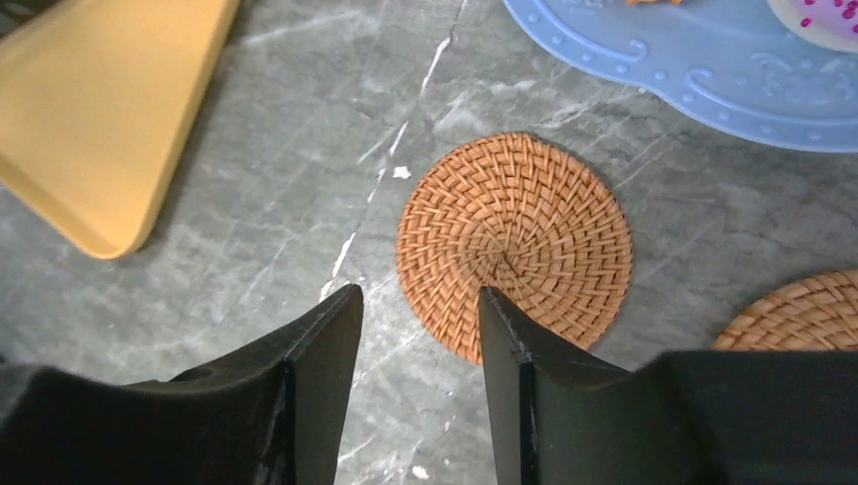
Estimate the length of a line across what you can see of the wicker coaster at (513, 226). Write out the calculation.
Actual span ≈ 9.8 cm
Edge pixels: (397, 260), (628, 229)
Span in the image = √((628 - 397)² + (260 - 229)²) = 233 px
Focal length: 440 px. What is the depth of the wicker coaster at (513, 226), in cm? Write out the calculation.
Depth = focal length × actual span / span in the image = 440 × 9.8 / 233 = 18.5 cm
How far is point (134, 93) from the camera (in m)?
0.252
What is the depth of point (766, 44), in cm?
14.9
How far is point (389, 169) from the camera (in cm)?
20.5
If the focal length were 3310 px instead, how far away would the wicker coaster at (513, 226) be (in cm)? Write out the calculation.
Depth = focal length × actual span / span in the image = 3310 × 9.8 / 233 = 139.2 cm
